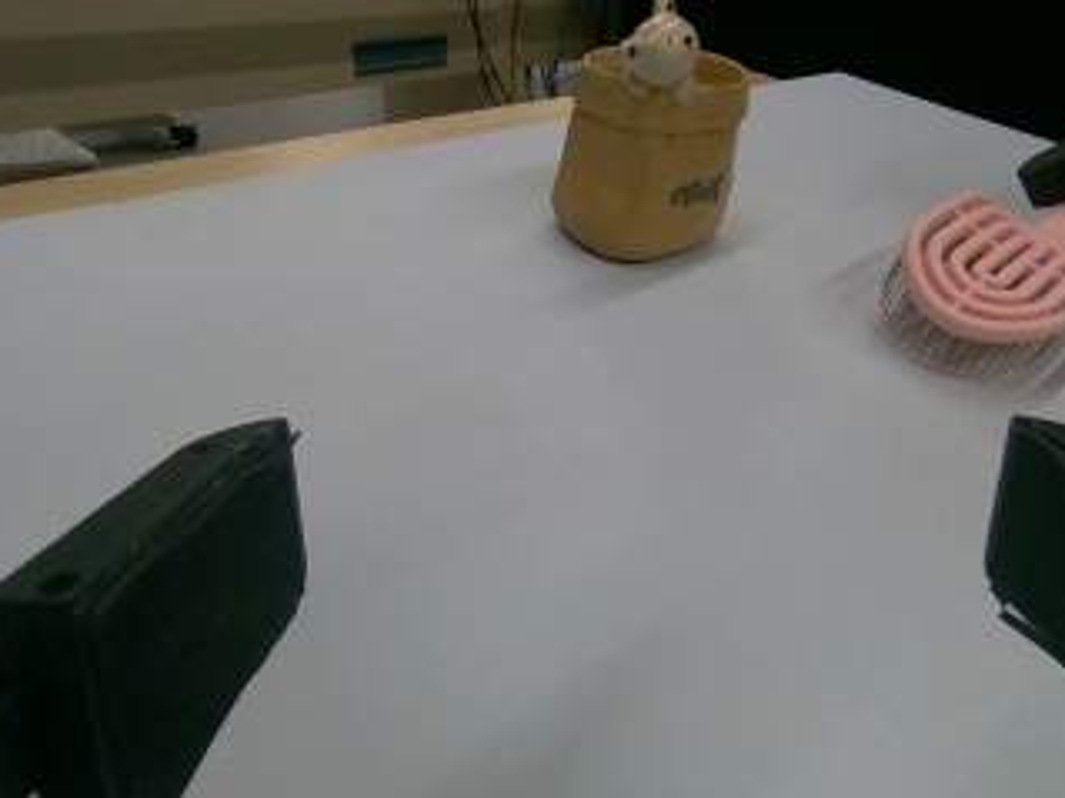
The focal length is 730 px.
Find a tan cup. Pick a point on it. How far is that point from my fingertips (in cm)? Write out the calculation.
Where the fingertips would meet: pixel (630, 448), depth ≈ 11.4 cm
Tan cup: pixel (649, 158), depth ≈ 30.2 cm
Forward = object depth − fingertip depth = 30.2 − 11.4 = 18.8 cm
Right of the fingertips ≈ 2.4 cm
Down from the fingertips ≈ -10.8 cm
Total distance = √(forward² + right² + down²) = √(18.8² + 2.4² + (-10.8)²) = 21.8 cm
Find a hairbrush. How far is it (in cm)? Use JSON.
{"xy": [993, 265], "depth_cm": 29.6}
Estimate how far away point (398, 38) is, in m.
1.45
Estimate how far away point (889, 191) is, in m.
0.44
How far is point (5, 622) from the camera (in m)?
0.05
